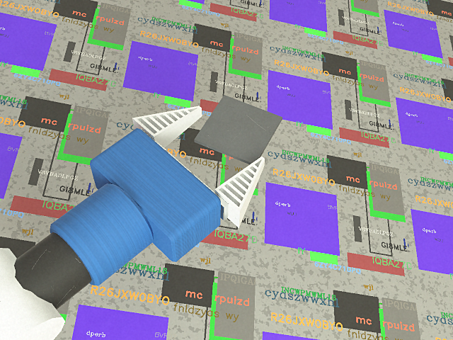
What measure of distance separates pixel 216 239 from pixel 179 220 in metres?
0.21

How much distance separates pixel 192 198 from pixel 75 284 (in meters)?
0.12

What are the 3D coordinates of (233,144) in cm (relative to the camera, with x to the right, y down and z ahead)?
(0.6, -2.4, 61.9)

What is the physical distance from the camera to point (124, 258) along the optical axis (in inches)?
21.54

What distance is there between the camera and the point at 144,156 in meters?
0.58

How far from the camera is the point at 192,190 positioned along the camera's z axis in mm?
562

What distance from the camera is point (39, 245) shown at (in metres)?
0.53

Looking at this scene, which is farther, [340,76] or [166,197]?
[340,76]

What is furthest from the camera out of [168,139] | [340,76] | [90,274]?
[340,76]

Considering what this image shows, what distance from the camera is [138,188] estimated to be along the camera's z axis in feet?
1.85

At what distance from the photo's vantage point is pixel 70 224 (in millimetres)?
531

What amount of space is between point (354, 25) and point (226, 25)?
216 mm

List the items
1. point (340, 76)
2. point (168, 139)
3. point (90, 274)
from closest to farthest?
point (90, 274)
point (168, 139)
point (340, 76)

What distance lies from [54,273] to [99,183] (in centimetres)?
10.9

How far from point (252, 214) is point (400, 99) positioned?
12.93 inches

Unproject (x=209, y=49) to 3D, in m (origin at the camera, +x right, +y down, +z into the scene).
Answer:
(-0.025, -0.170, 0.920)

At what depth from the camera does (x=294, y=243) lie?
76.8 centimetres

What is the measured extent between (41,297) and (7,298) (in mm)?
27

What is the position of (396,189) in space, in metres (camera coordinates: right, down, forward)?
(0.224, 0.026, 0.855)

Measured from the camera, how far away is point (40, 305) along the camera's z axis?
0.50m

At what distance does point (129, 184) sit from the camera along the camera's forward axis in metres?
0.56

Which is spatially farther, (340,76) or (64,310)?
(340,76)
